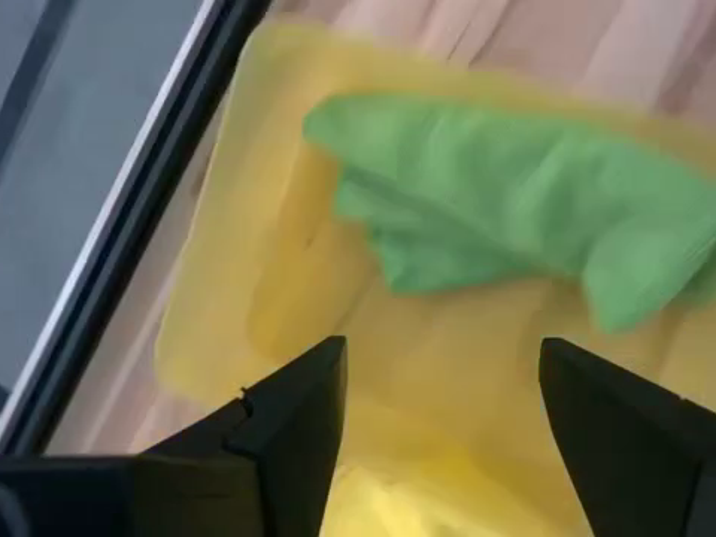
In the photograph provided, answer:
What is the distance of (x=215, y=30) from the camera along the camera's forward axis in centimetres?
29.8

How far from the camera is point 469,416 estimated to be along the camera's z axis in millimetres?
269

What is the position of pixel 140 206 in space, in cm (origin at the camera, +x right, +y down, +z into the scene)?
(-13.4, -3.8, 31.1)

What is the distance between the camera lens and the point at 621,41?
0.813 ft

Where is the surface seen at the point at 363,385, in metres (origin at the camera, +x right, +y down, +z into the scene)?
(0.004, 0.069, 0.285)

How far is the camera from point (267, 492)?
0.062 m

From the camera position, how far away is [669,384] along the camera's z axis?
0.241 m

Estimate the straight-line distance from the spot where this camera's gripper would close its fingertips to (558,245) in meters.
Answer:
0.140

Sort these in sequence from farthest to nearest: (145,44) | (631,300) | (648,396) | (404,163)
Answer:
1. (145,44)
2. (404,163)
3. (631,300)
4. (648,396)

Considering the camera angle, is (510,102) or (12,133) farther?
(12,133)

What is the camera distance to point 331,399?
91 mm

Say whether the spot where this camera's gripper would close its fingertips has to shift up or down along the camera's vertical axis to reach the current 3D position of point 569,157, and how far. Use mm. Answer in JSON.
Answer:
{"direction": "up", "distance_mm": 70}

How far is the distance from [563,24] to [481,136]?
94mm

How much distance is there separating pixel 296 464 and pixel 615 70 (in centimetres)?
26.7

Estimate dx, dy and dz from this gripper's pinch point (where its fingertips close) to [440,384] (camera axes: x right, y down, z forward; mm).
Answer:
(28, 46, 165)

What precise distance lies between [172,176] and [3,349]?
1430 mm

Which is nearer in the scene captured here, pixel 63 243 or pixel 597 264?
pixel 597 264

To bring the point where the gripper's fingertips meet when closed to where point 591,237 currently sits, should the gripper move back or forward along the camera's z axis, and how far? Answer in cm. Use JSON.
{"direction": "forward", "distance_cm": 10.6}

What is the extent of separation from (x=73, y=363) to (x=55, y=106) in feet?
4.284

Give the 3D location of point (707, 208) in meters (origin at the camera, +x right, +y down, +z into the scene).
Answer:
(0.144, -0.025, 0.186)

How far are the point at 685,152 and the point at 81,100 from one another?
1475 millimetres

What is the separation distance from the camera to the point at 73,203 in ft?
4.438

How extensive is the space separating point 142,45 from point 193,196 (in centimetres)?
119.7

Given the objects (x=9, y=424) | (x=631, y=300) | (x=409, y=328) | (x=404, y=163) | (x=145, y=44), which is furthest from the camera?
(x=145, y=44)

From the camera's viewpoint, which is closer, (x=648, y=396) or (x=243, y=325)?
(x=648, y=396)

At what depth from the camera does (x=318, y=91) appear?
0.957 feet

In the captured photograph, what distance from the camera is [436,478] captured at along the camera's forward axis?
243 mm
